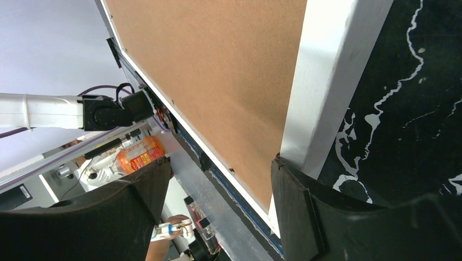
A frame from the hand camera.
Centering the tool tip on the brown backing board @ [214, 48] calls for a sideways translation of 0.003m left.
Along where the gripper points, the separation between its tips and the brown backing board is 0.070m.
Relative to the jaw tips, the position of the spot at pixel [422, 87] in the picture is higher.
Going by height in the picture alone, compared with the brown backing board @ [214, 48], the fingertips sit lower.
